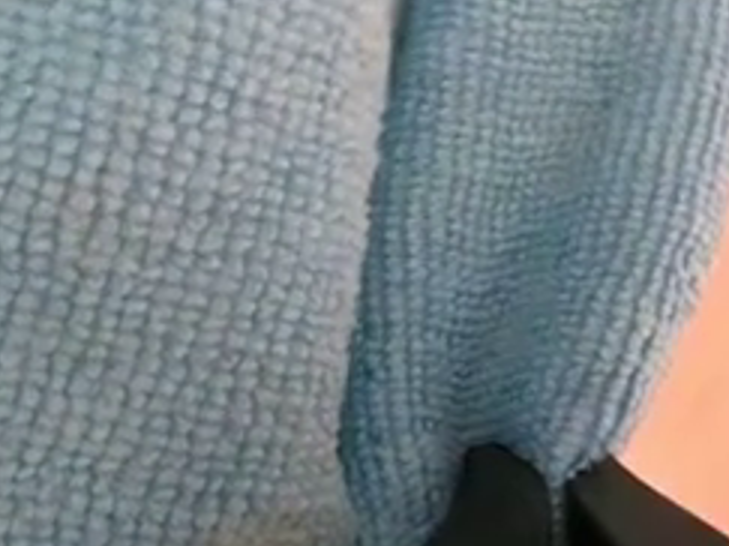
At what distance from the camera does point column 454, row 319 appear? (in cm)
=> Depth: 11.2 cm.
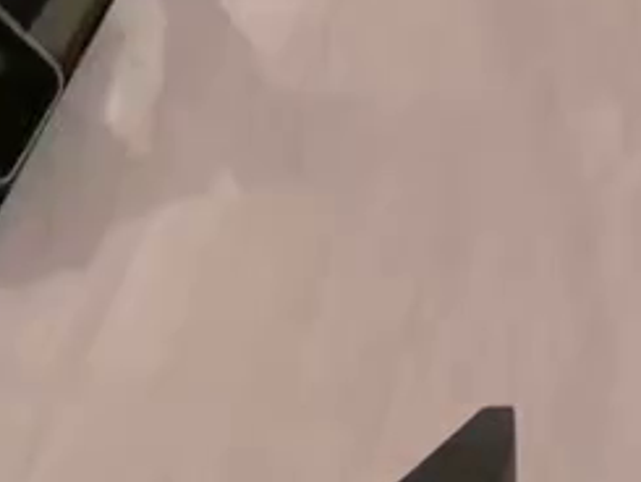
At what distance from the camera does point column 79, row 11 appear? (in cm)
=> Depth: 30.1 cm.
